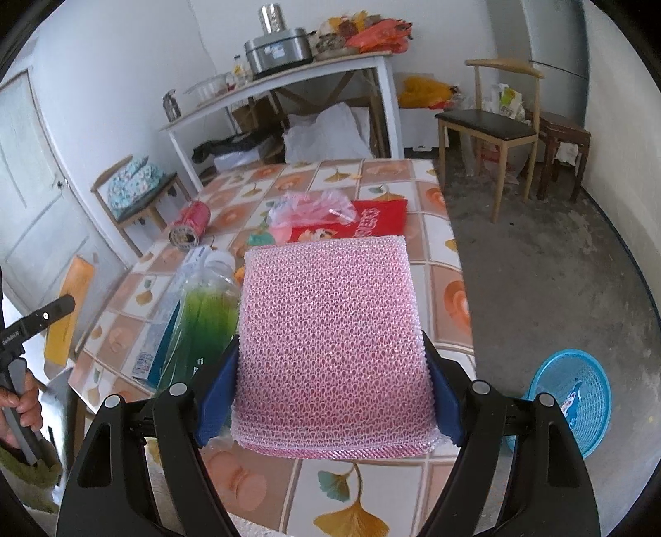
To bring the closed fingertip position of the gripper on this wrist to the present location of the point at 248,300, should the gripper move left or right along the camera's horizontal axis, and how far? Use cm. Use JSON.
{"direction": "left", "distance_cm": 3.6}

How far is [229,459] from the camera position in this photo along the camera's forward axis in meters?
0.161

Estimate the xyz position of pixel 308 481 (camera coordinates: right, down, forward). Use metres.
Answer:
(-0.013, 0.154, 0.141)

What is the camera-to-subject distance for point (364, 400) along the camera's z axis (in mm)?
84

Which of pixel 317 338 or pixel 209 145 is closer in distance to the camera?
pixel 317 338

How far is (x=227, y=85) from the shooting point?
104.7cm

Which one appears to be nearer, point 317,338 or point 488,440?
point 488,440

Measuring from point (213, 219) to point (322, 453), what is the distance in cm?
50.2

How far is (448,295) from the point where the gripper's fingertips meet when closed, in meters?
0.160

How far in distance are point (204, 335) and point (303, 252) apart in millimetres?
138

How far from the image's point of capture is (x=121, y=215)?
1120 millimetres

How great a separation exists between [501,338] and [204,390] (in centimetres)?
79.8

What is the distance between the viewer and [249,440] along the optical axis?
0.080 meters

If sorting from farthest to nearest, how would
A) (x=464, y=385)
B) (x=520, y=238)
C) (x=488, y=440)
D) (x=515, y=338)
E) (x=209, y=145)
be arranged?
(x=209, y=145) → (x=520, y=238) → (x=515, y=338) → (x=464, y=385) → (x=488, y=440)

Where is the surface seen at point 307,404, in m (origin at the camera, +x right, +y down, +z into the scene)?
(-0.007, 0.049, 0.085)

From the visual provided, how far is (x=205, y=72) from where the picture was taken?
1629 millimetres

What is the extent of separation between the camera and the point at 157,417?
0.174 feet

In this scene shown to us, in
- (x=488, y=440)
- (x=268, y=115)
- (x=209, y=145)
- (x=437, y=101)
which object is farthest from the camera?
(x=268, y=115)

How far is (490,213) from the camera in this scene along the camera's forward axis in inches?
38.87

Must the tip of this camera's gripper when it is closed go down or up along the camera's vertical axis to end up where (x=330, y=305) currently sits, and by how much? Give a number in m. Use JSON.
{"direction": "up", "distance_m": 0.023}

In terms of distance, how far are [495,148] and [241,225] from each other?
1.396m

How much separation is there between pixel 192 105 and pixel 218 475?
1571 millimetres

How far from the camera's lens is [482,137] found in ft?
2.488

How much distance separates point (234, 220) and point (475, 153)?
1.364 meters

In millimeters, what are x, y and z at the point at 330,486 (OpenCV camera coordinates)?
(3, 154, 136)

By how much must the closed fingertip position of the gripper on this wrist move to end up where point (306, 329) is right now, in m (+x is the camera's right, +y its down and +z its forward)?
(-0.009, -0.014, -0.030)

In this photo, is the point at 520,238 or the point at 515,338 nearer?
the point at 515,338
